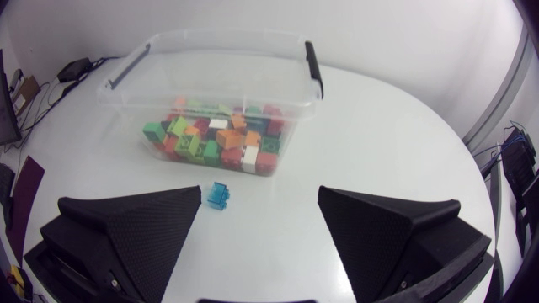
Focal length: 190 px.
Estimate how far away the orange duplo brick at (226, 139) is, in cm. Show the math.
True size: about 3.4 cm
Endpoints: (216, 139), (242, 139)
Size in pixels = 242 - 216 = 26 px
Depth = focal length * true size / size in pixels = 190 * 3.4 / 26 = 24.8 cm
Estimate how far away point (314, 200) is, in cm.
29.3
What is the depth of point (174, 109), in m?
0.198
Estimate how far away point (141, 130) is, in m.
0.243
